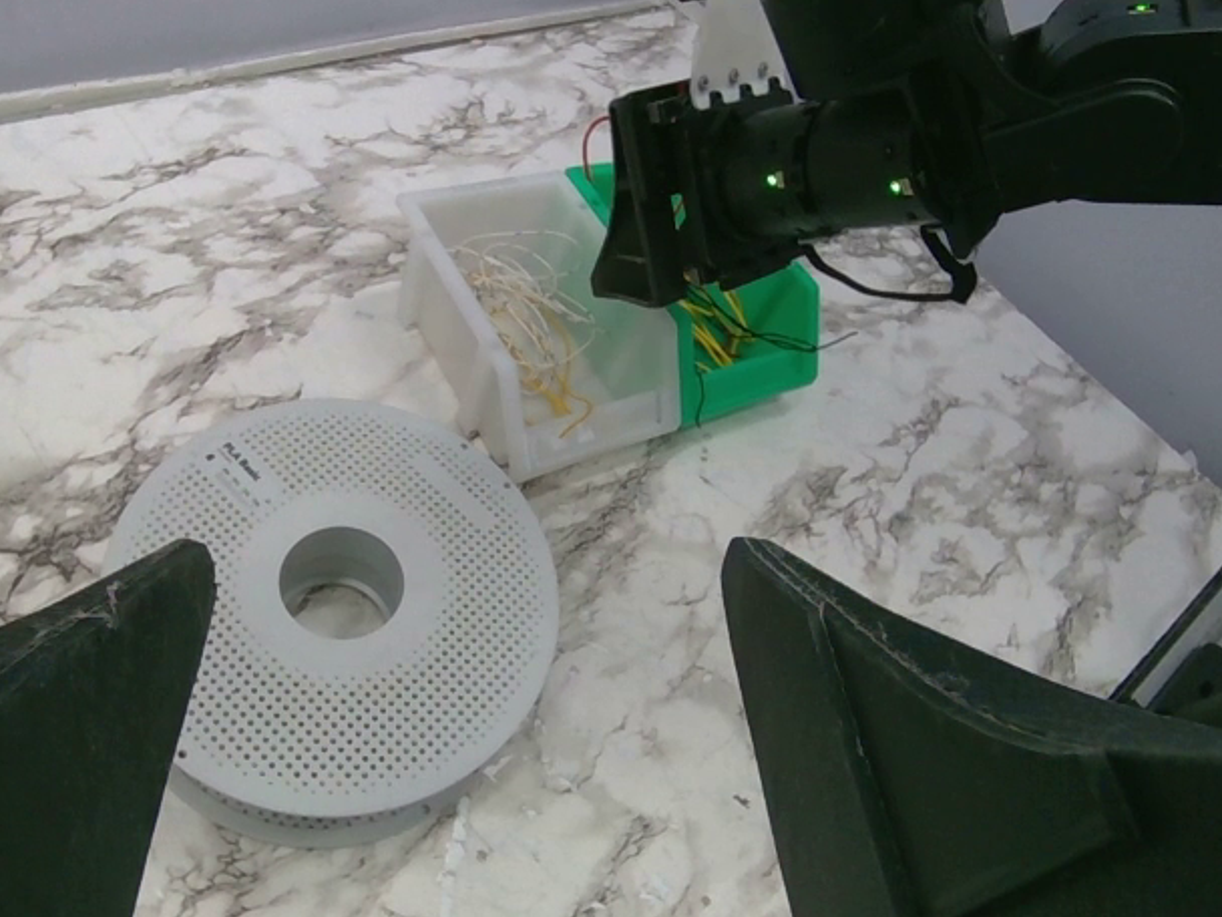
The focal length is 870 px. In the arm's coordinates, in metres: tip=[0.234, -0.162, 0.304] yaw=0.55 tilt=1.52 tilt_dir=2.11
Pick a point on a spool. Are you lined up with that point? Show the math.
Spool: pixel (258, 562)
Where the gripper would land if lowered straight down: (335, 891)
Gap right in the picture ≈ -0.052 m
Gap up in the picture ≈ 0.116 m
Picture right, in the arm's axes = (cos(yaw), sin(yaw)) = (cos(0.55), sin(0.55)) = (0.853, 0.523)
Picture up, in the arm's axes = (-sin(yaw), cos(yaw)) = (-0.523, 0.853)
Move = gap right * picture right + gap up * picture up = -0.052 * (0.853, 0.523) + 0.116 * (-0.523, 0.853) = (-0.105, 0.072) m
Target = tip + move = (0.234, -0.162) + (-0.105, 0.072) = (0.129, -0.090) m
Distance to move = sqrt((-0.105)^2 + 0.072^2) = 0.127 m
Lined up (within 0.02 m)? 0.127 >= 0.02, so no
